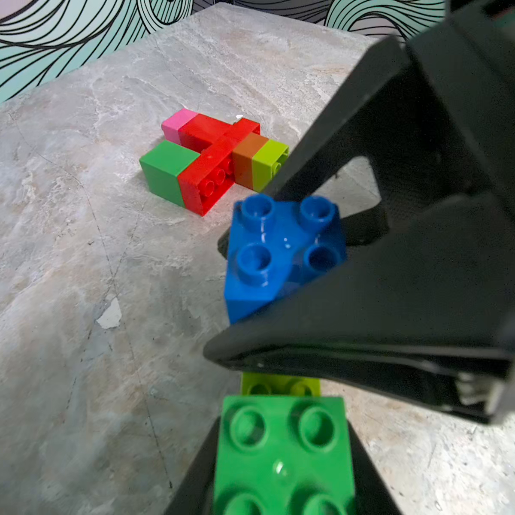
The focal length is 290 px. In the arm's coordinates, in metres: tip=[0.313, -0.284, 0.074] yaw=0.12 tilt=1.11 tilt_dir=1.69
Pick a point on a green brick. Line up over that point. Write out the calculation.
Green brick: pixel (282, 458)
Where the gripper would land: (279, 426)
Gap right in the picture ≈ 0.001 m
Gap up in the picture ≈ -0.011 m
Picture right, in the arm's axes = (cos(yaw), sin(yaw)) = (cos(0.12), sin(0.12)) = (0.993, 0.120)
Picture up, in the arm's axes = (-sin(yaw), cos(yaw)) = (-0.120, 0.993)
Move = gap right × picture right + gap up × picture up = 0.001 × (0.993, 0.120) + (-0.011) × (-0.120, 0.993) = (0.002, -0.011) m
Target = tip + move = (0.313, -0.284) + (0.002, -0.011) = (0.315, -0.295) m
Distance to move = √(0.002² + (-0.011)²) = 0.011 m
Lined up to begin with (within 0.02 m)? 0.011 < 0.02, so yes
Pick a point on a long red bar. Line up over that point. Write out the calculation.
Long red bar: pixel (213, 171)
Where the gripper would land: (279, 426)
Gap right in the picture ≈ -0.054 m
Gap up in the picture ≈ 0.183 m
Picture right, in the arm's axes = (cos(yaw), sin(yaw)) = (cos(0.12), sin(0.12)) = (0.993, 0.120)
Picture up, in the arm's axes = (-sin(yaw), cos(yaw)) = (-0.120, 0.993)
Move = gap right × picture right + gap up × picture up = -0.054 × (0.993, 0.120) + 0.183 × (-0.120, 0.993) = (-0.076, 0.175) m
Target = tip + move = (0.313, -0.284) + (-0.076, 0.175) = (0.237, -0.109) m
Distance to move = √((-0.076)² + 0.175²) = 0.191 m
Lined up to begin with (within 0.02 m)? 0.191 ≥ 0.02, so no
